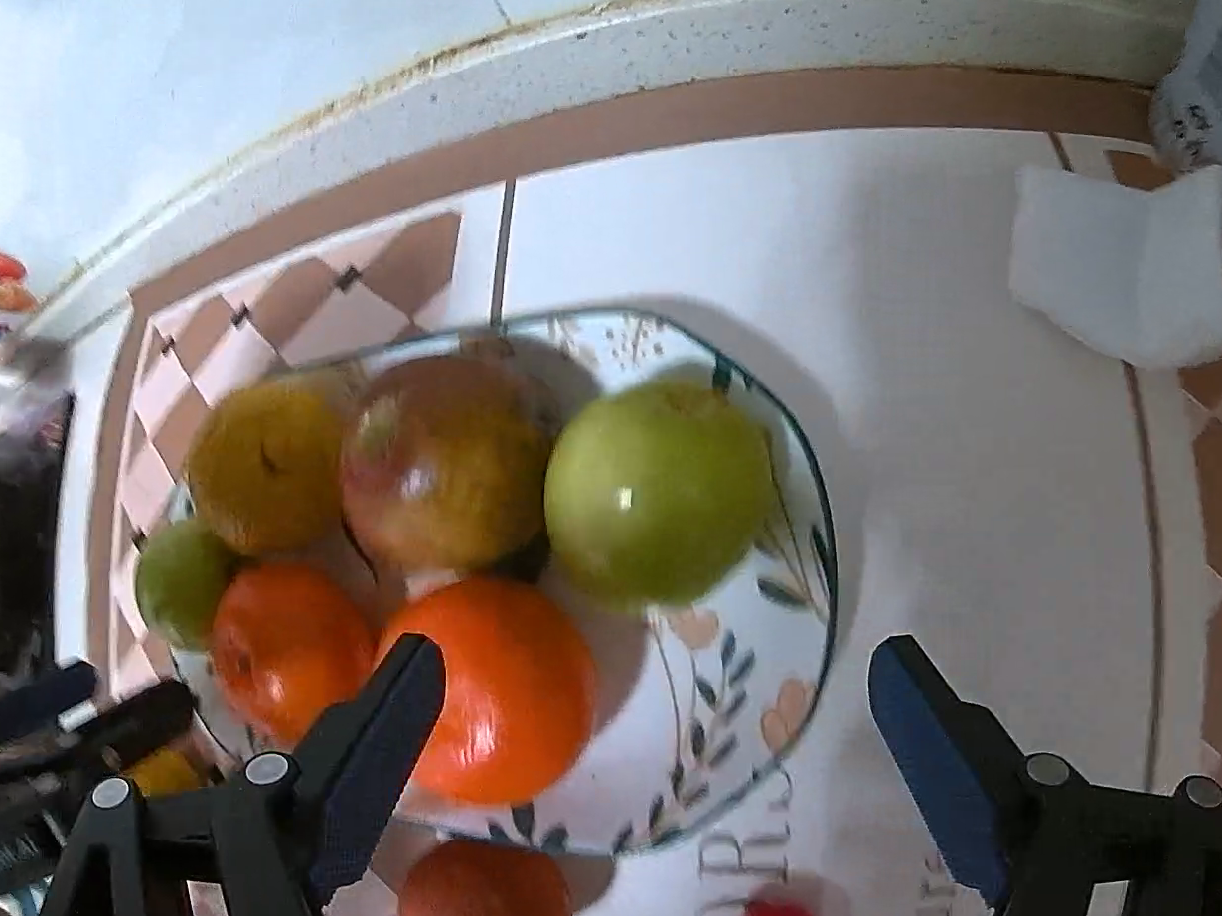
Looking from the camera, where would a wedge on the white sponge stop it from drifting sideways into the green fruit at (661, 485), right or left?
1) left
2) right
1

Reading the image from its top edge downward, does the white sponge come before the green fruit at (661, 485)?
1) no
2) yes
2

Sweeping across the picture rightward, which of the white sponge or the green fruit at (661, 485) gets touched first?
1) the white sponge
2) the green fruit
2

If the picture loses rows of pixels from its bottom, does the green fruit at (661, 485) outlast the white sponge?
1) no
2) yes
1

